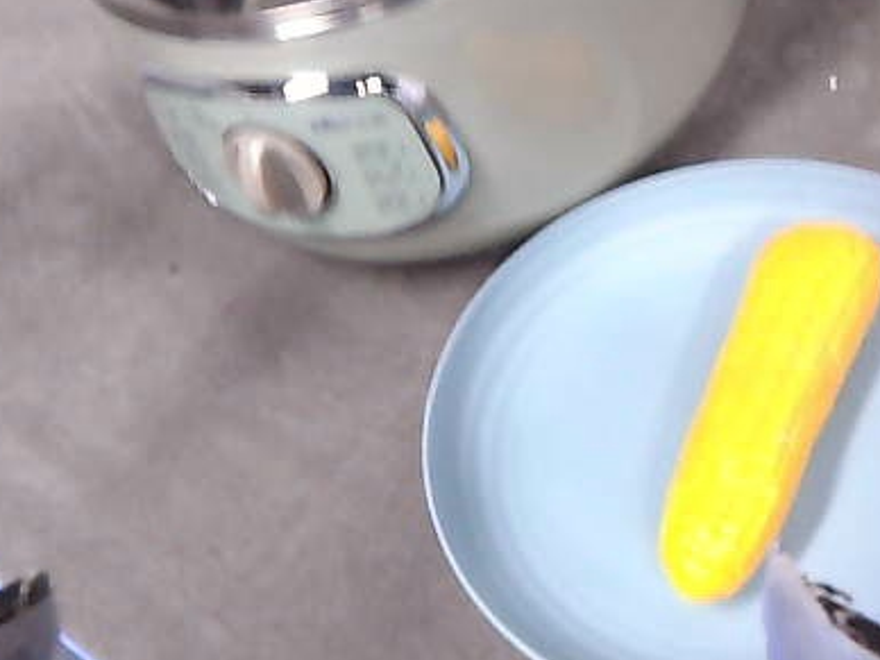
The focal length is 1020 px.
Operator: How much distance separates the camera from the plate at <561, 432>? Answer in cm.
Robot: It's roughly 36.1 centimetres from the lens.
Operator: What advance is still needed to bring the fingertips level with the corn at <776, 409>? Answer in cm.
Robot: About 16.6 centimetres along the axis.
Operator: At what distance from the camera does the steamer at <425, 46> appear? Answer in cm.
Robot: Approximately 31.1 centimetres.
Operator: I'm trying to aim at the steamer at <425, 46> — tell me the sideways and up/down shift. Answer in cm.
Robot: 0.2 centimetres right and 6.1 centimetres up in the gripper's own frame.
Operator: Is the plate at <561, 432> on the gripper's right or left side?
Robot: Right, no doubt.
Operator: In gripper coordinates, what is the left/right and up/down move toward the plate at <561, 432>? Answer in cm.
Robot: In the gripper's own frame, pointing the fingers straight at the plate at <561, 432> calls for a shift of 5.1 centimetres right and 6.8 centimetres down.
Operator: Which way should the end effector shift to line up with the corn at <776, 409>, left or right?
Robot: That's right.
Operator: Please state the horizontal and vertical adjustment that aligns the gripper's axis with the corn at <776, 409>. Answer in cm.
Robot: To line the gripper up with the corn at <776, 409> in its own frame, it should move 10.6 centimetres right and 3.9 centimetres down.
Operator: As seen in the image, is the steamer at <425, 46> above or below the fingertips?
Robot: In the image, the steamer at <425, 46> is above the fingertips.
